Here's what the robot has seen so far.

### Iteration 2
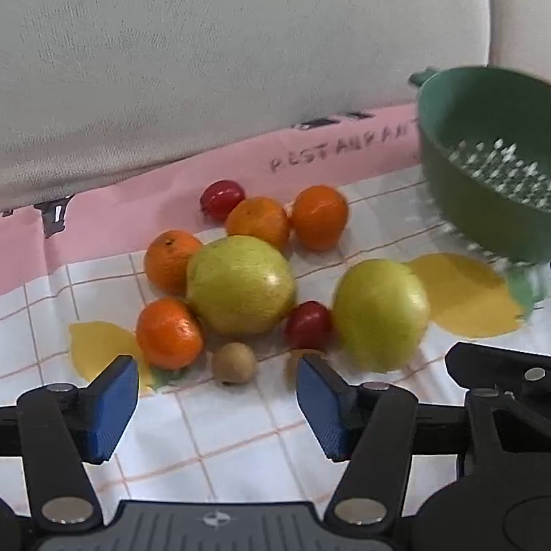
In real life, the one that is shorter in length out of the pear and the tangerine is the tangerine.
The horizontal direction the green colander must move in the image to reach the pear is left.
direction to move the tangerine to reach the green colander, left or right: right
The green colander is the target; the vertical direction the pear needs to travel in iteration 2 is up.
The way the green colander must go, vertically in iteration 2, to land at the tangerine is down.

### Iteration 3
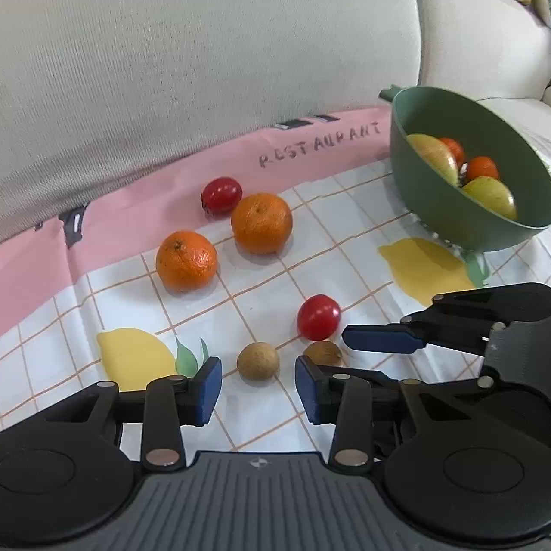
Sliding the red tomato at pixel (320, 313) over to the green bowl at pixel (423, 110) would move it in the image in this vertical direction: up.
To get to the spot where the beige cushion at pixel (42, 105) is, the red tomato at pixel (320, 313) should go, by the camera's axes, 251 millimetres to the left, 193 millimetres up and 7 millimetres forward.
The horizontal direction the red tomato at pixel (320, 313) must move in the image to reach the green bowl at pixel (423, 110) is right.
